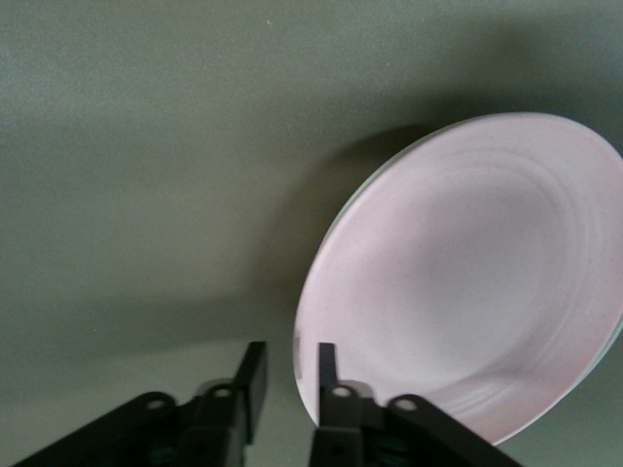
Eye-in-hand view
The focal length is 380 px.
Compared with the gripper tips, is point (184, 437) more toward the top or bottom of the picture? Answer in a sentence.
Point (184, 437) is nearer the bottom of the picture than the gripper tips.
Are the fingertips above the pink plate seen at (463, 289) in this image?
No.
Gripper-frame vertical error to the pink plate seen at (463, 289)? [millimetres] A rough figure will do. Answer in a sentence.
That's 30 millimeters up, gripper frame.
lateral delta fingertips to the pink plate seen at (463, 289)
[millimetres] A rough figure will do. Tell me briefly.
92 millimeters right, more or less.
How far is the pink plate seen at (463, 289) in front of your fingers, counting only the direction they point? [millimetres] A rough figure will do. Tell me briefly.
The pink plate seen at (463, 289): 45 millimeters.
